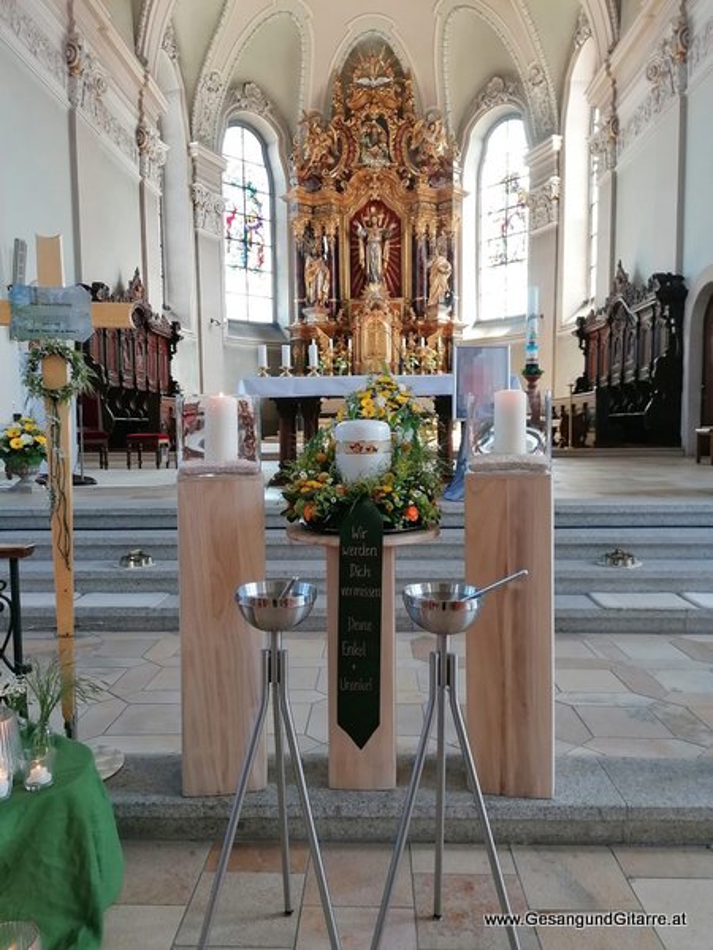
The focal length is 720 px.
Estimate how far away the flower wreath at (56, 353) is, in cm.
248.6
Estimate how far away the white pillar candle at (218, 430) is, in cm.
226.4
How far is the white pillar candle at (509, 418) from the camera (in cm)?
222.3
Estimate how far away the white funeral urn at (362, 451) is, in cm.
220.5
